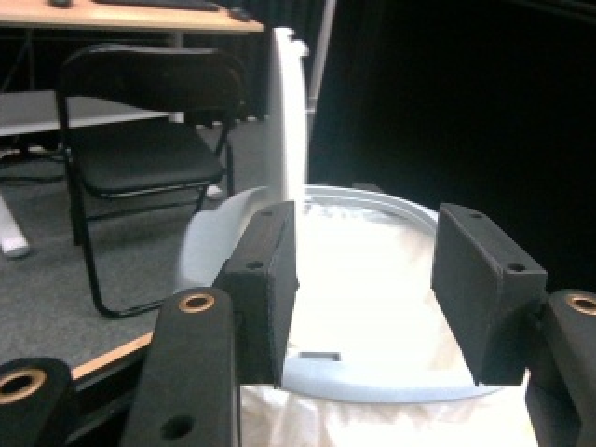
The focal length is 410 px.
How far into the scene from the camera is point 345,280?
26.9 centimetres

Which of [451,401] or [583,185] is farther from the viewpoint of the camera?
[583,185]

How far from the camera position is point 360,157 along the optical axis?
1.616 m

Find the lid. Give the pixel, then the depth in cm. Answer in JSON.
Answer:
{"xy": [285, 112], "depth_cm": 14.0}

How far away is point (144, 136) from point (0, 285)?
0.634 m

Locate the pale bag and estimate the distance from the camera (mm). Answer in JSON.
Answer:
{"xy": [354, 280], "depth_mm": 270}

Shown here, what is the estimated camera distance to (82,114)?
5.250 feet

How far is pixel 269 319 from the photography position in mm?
77

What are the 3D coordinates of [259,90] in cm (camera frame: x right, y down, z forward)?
(-22.2, -79.4, 243.5)

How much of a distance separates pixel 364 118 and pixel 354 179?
0.253 metres

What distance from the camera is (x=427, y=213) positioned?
31.6 cm

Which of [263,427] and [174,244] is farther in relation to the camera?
[174,244]

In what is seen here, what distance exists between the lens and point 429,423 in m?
0.200

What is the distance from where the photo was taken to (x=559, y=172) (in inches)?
44.68

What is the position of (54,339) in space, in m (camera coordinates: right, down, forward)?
(-0.678, 0.327, 1.182)

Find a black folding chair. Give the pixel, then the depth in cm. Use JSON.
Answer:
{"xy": [144, 140], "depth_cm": 129.6}

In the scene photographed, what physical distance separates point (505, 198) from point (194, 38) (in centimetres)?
153.8

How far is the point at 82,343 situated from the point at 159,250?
0.444m

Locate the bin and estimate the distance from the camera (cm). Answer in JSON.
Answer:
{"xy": [382, 384], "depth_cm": 19.1}

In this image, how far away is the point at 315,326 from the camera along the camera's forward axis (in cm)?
23.3

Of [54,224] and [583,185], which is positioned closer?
[583,185]
